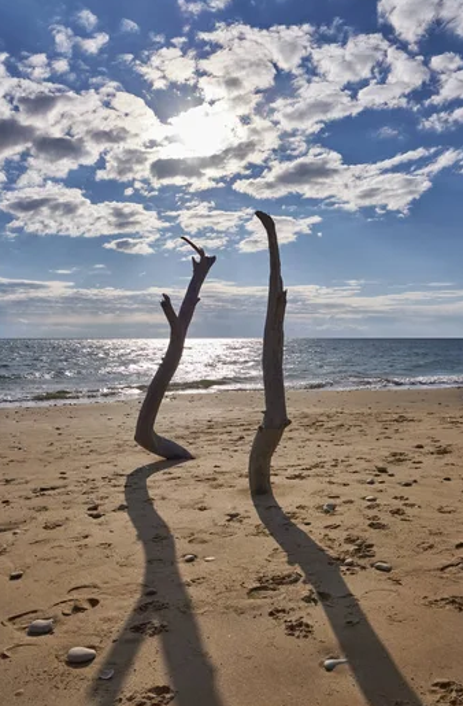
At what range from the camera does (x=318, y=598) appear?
402 cm

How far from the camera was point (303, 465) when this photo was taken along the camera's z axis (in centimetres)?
846

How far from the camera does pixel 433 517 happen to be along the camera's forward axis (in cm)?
568

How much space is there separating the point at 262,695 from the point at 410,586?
1.75m

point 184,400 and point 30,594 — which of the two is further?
point 184,400

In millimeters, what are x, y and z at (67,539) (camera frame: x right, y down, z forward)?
(-1702, 1944, 5397)

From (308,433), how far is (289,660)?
8714mm

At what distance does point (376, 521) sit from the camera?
221 inches

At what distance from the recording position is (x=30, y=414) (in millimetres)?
16184

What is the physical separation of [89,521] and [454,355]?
7645 cm

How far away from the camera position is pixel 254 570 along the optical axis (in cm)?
453

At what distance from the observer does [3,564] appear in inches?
193

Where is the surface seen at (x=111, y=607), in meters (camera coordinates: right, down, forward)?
(-0.91, 1.95, 3.97)

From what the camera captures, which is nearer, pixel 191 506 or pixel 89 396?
pixel 191 506

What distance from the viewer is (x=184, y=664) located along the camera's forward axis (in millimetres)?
3258

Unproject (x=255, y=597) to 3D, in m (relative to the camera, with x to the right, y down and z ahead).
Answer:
(0.19, 1.93, 4.08)

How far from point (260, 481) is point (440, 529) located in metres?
2.30

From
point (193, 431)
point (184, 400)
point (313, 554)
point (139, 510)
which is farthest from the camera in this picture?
point (184, 400)

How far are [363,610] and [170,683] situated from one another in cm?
152

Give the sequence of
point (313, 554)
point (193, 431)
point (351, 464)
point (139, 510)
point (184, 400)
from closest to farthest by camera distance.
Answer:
1. point (313, 554)
2. point (139, 510)
3. point (351, 464)
4. point (193, 431)
5. point (184, 400)

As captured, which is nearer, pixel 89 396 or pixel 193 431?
pixel 193 431

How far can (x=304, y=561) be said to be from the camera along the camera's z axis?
15.4 feet

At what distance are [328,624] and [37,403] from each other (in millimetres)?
18629
